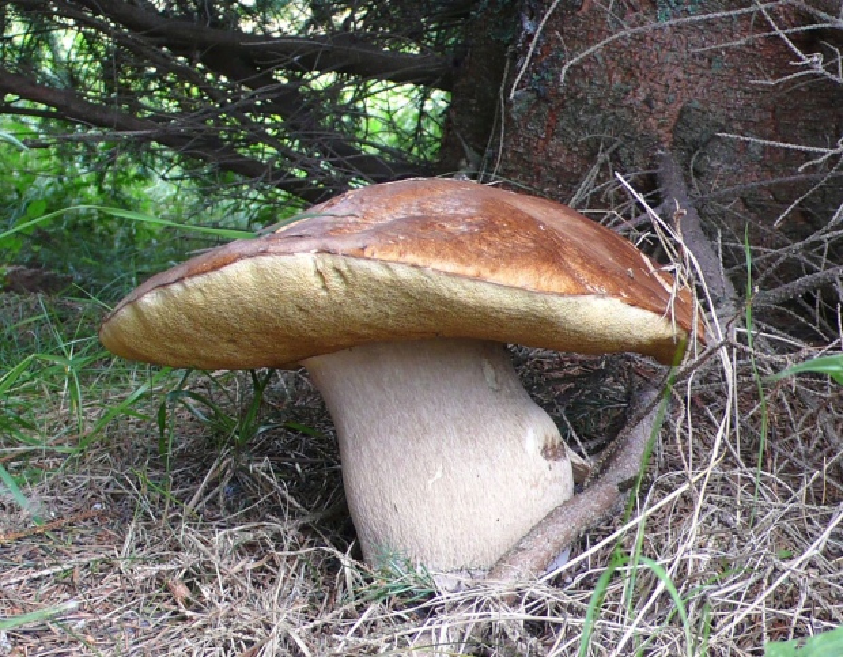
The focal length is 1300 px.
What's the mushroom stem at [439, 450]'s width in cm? 9.8 cm
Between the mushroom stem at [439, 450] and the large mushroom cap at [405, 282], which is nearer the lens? the large mushroom cap
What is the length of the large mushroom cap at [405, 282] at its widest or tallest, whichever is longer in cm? 20.7 cm
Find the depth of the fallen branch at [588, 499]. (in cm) 54.5 cm
